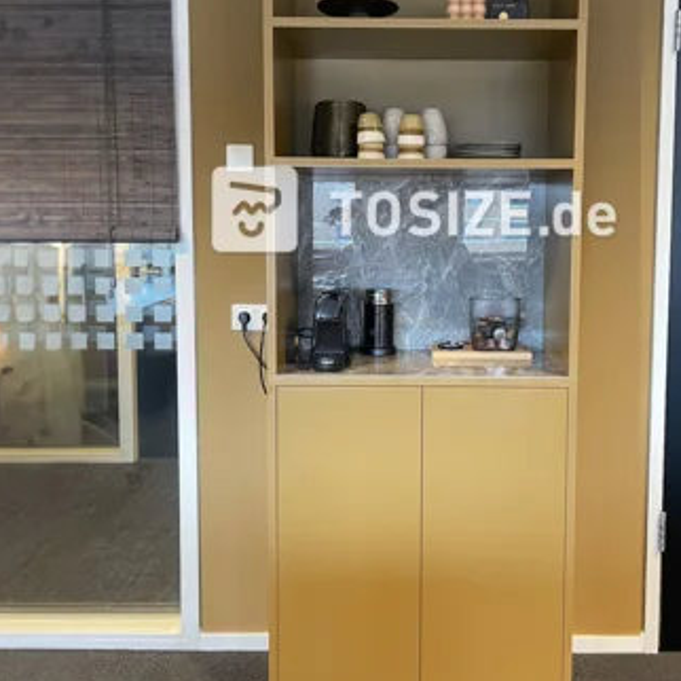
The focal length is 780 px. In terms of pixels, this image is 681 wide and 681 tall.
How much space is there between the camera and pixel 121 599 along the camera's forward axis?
2625 mm

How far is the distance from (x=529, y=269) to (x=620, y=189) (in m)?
0.35

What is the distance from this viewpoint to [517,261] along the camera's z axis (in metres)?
2.20

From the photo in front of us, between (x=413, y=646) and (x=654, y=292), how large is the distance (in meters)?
1.18

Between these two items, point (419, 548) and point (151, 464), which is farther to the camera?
point (151, 464)

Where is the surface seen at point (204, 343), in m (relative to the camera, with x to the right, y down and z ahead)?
(-0.40, 0.00, 2.37)

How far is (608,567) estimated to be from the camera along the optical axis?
7.80ft

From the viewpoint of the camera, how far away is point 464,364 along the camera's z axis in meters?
2.00

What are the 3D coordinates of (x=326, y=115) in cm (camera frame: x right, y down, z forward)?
(-3, -57, 194)

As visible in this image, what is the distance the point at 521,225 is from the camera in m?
2.18

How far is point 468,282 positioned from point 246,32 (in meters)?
0.96

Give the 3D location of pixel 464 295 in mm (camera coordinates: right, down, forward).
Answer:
(363, -134, 2232)

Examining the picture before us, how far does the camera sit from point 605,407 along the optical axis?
7.51ft

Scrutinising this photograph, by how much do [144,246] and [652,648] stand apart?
1976mm

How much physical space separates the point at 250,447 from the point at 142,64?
1166 mm

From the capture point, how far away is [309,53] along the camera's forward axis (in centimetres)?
210

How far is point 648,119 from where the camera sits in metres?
2.12

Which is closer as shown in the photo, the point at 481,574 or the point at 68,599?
the point at 481,574

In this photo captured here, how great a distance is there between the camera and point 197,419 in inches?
95.2

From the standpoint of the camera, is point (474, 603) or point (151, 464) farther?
point (151, 464)

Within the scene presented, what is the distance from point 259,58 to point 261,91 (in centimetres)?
9
